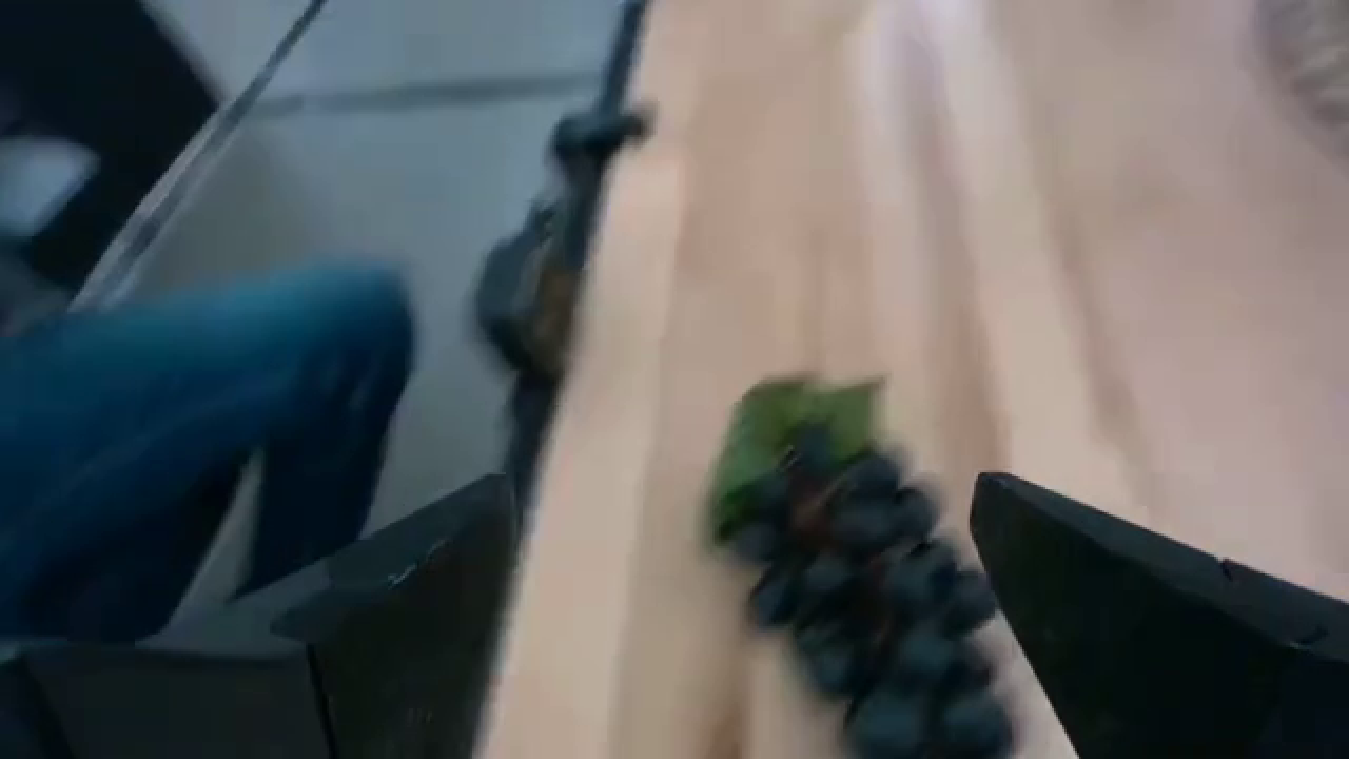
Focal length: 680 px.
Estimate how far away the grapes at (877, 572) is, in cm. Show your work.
True size ≈ 6.3 cm
Edge pixels: (771, 631), (941, 538)
Size in the image = √((941 − 771)² + (631 − 538)²) = 194 px
Distance = focal length × true size / size in the image = 680 × 6.3 / 194 = 22.1 cm
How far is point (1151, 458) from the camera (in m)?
0.247
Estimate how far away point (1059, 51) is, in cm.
37.7
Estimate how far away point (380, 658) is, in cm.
6.8
